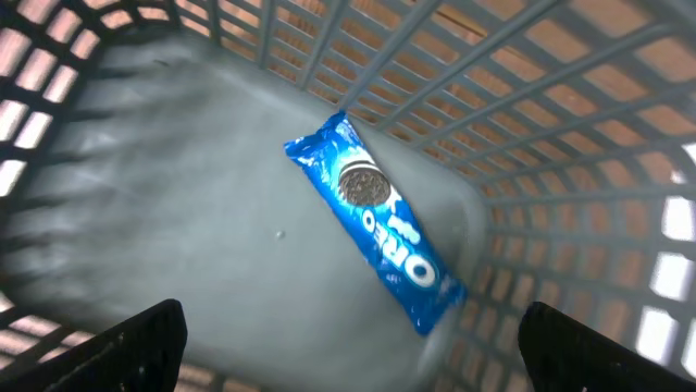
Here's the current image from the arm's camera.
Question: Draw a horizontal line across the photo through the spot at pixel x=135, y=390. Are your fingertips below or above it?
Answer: above

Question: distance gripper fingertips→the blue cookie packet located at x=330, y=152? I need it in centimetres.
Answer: 20.2

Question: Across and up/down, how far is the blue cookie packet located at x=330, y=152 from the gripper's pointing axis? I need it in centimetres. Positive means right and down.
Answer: (-1.6, 2.2)

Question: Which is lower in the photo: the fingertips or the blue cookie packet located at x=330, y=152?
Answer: the fingertips

